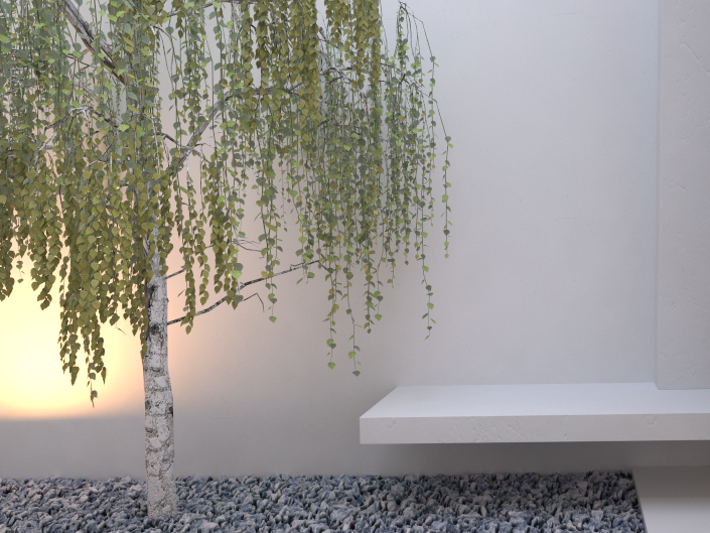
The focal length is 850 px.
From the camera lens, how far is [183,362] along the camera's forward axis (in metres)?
4.13

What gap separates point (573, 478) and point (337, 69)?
1972mm

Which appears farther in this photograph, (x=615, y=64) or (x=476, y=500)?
(x=615, y=64)

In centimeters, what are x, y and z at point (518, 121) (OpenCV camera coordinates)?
(69, -64, 371)

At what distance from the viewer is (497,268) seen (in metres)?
3.75

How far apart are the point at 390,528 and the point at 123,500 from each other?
4.27 ft

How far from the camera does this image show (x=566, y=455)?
3691 mm

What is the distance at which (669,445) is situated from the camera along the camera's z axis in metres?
3.57

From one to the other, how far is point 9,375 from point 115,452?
23.8 inches

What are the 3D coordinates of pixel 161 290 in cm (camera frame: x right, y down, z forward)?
(-73, 10, 356)

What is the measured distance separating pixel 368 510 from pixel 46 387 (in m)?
1.75

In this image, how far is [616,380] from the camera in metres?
3.62

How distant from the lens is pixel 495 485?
3.57 m

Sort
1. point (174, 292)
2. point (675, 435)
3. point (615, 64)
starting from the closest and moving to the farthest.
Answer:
point (675, 435) → point (615, 64) → point (174, 292)

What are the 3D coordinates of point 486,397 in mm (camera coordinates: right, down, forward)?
(544, 541, 3465)

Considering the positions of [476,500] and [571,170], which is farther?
[571,170]

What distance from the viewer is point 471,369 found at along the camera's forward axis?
12.4 ft

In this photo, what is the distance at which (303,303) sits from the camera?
3978mm

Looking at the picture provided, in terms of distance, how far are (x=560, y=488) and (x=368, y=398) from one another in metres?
0.98

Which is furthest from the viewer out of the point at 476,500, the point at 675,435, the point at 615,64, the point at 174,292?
the point at 174,292

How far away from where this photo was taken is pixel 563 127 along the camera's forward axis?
3.66 metres

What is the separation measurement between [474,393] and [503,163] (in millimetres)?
1015

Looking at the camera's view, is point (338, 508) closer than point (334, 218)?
No
